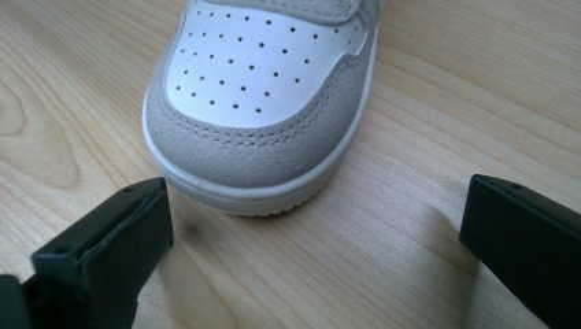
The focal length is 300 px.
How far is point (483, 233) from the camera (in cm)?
7.9
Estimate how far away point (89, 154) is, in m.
0.117
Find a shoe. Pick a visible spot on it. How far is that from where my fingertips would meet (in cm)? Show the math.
Where the fingertips would meet: pixel (313, 187), depth ≈ 11.2 cm
Shoe: pixel (255, 102), depth ≈ 8.3 cm
Forward = object depth − fingertip depth = 8.3 − 11.2 = -2.9 cm
Right of the fingertips ≈ -1.8 cm
Down from the fingertips ≈ -2.6 cm
Total distance = √(forward² + right² + down²) = √((-2.9)² + (-1.8)² + (-2.6)²) = 4.3 cm
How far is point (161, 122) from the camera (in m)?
0.086
